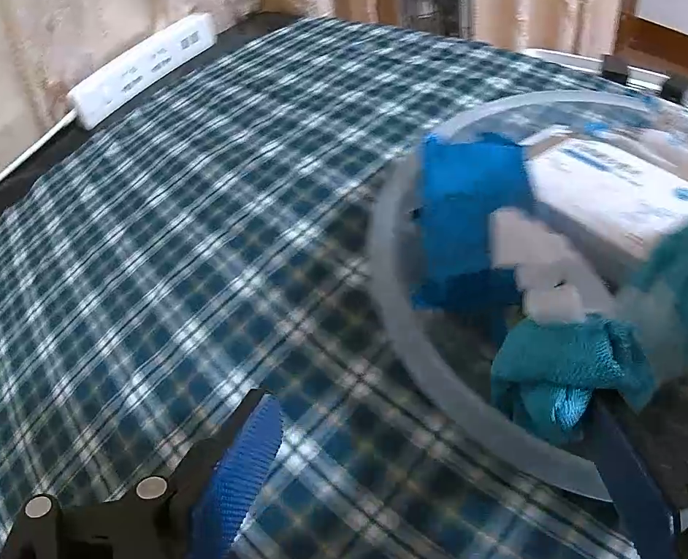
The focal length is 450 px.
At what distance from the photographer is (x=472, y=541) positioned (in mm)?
126

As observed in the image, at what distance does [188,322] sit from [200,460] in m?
0.133

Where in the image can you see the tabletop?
(177,233)

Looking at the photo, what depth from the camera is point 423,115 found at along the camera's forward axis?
0.917 ft

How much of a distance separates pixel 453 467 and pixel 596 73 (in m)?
0.618

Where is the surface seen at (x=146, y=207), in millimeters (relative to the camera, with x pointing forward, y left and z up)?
(279, 134, 46)

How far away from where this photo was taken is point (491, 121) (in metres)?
0.220

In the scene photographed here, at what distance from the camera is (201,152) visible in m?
0.305

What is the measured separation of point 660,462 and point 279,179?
0.241 metres

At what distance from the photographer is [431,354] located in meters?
0.136

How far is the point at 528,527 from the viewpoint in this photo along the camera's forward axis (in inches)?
4.87

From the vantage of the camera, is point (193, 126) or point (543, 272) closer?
point (543, 272)

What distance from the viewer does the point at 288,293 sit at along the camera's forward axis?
0.684 feet

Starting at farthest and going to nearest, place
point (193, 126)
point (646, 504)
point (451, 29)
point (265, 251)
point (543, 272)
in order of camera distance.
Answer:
point (451, 29) > point (193, 126) > point (265, 251) > point (543, 272) > point (646, 504)

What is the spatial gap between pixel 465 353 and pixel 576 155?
110 mm

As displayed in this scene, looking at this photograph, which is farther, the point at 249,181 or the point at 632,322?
the point at 249,181

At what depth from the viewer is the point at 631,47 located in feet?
6.054

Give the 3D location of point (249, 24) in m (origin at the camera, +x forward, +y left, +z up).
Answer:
(0.494, 0.133, 0.315)
